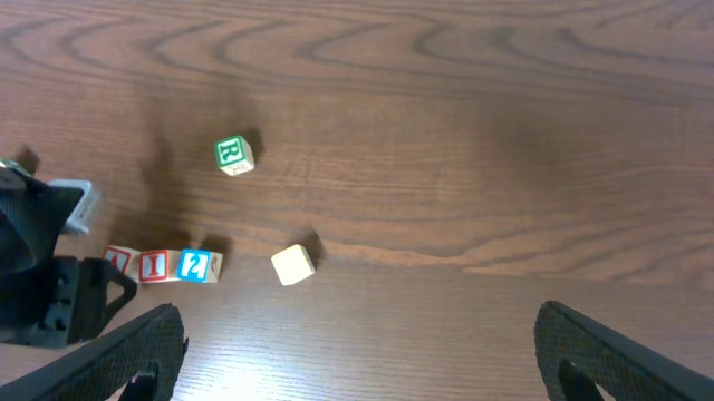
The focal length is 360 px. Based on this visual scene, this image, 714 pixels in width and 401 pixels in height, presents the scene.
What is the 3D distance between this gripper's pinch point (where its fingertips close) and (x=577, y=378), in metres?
0.05

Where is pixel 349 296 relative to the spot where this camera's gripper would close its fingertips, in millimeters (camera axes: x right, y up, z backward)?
(-4, -65, -272)

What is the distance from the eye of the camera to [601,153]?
1.259 ft

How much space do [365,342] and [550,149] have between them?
0.924ft

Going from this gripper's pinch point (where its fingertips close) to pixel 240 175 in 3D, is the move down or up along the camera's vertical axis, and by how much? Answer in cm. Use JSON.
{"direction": "up", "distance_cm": 6.1}

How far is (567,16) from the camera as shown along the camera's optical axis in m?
0.42

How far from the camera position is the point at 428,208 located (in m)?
0.38

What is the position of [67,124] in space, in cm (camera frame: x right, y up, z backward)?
(-34.4, 9.0, -43.1)

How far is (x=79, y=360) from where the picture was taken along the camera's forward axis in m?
0.07

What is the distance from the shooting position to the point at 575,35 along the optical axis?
1.370 ft

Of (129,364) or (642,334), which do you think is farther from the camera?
(642,334)

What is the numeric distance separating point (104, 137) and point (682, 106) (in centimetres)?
65.4

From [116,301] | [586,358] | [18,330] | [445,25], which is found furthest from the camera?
[445,25]

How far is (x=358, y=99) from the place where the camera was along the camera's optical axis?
16.35 inches

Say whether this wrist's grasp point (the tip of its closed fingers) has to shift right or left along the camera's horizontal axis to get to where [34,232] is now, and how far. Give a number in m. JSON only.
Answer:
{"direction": "left", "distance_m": 0.218}

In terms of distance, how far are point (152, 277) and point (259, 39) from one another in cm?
29.8

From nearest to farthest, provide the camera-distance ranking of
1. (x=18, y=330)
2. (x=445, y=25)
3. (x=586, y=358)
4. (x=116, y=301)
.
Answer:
(x=586, y=358) < (x=18, y=330) < (x=116, y=301) < (x=445, y=25)

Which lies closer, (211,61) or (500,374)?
(500,374)

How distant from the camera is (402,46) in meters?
0.43

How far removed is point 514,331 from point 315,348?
7.72 inches

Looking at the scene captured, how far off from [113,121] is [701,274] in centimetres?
65.2

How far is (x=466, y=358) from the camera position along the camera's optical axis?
34.8cm

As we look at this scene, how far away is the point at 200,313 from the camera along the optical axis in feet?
1.22

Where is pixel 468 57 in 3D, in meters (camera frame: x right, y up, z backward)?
(0.133, 0.165, -0.419)

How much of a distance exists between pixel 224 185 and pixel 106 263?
5.51 inches

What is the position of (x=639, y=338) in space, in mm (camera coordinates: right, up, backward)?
(273, -133, -342)
